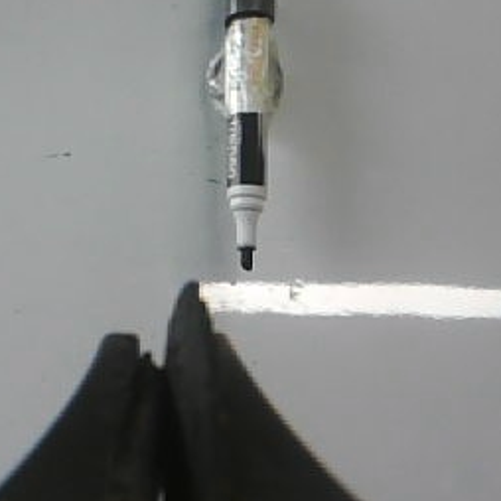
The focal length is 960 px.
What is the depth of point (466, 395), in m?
0.36
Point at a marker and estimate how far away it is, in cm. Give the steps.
Location: (243, 75)
Edges: (214, 96), (279, 96)
Size in the image = 279 − 214 = 65 px
Real size ≈ 2.5 cm
Distance = focal length × real size / size in the image = 960 × 2.5 / 65 = 36.9 cm
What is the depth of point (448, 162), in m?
0.38
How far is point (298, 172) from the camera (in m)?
0.38
